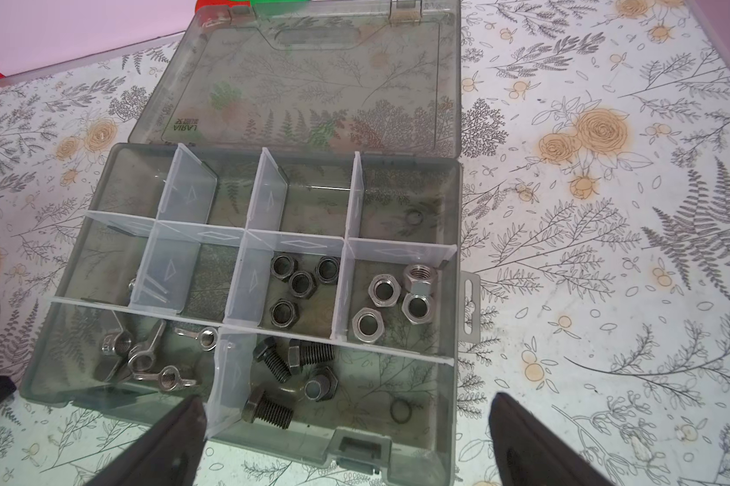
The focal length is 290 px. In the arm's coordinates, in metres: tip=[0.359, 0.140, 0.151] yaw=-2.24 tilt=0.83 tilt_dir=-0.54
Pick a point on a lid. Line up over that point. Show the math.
Lid: at (319, 75)
Spot straight below the gripper: (373, 385)
Error right in the picture ≈ -0.054 m
Error up in the picture ≈ 0.285 m
Picture right, in the arm's axes = (cos(yaw), sin(yaw)) = (cos(-2.24), sin(-2.24)) = (-0.620, -0.784)
Picture up, in the arm's axes = (-sin(yaw), cos(yaw)) = (0.784, -0.620)
Move = error right * picture right + error up * picture up = -0.054 * (-0.620, -0.784) + 0.285 * (0.784, -0.620) = (0.257, -0.134) m
New position = tip + move = (0.359, 0.140) + (0.257, -0.134) = (0.616, 0.006) m
Distance to move = sqrt(0.257^2 + (-0.134)^2) = 0.290 m
Lined up before the move (within 0.02 m)? 0.290 >= 0.02, so no
